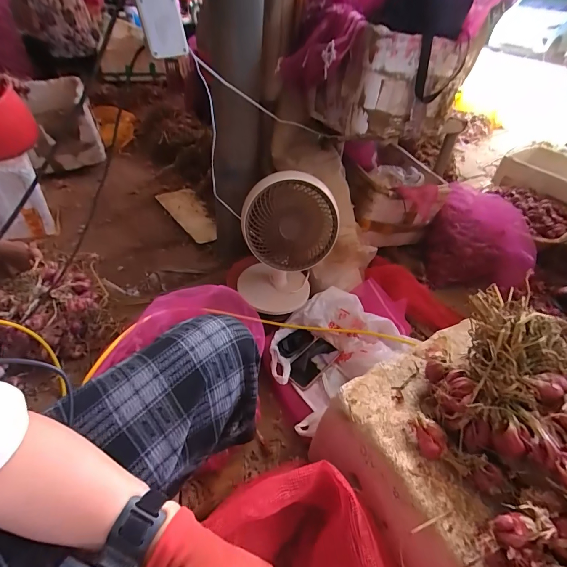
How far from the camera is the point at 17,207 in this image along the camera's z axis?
123.0 cm

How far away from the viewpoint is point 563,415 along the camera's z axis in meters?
0.42

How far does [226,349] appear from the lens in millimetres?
440

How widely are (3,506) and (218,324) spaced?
265mm

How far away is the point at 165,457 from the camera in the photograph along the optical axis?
0.38m

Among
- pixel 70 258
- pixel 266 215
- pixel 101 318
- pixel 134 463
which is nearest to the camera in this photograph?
pixel 134 463

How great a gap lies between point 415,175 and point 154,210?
45.39 inches

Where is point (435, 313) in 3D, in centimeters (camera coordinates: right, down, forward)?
(56.1, 11.1, 123.8)

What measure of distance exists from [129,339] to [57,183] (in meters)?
1.24

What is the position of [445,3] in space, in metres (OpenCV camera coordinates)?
(0.399, -0.689, 0.830)

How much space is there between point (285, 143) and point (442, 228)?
2.418ft

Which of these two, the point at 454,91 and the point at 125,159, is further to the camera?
the point at 125,159

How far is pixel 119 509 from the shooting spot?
0.961 feet

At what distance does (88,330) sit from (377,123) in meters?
0.98

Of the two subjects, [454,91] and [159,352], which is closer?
[159,352]

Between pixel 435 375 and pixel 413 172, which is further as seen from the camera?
pixel 413 172

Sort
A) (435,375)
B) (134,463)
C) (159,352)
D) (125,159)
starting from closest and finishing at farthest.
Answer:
(134,463) → (159,352) → (435,375) → (125,159)

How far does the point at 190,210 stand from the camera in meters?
1.58

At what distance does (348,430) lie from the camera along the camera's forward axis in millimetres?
562

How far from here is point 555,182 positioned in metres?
1.63

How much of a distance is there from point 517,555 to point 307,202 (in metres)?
0.68

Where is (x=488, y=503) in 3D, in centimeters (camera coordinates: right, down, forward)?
(27.5, 29.6, 45.2)

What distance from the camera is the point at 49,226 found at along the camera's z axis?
1.30 m
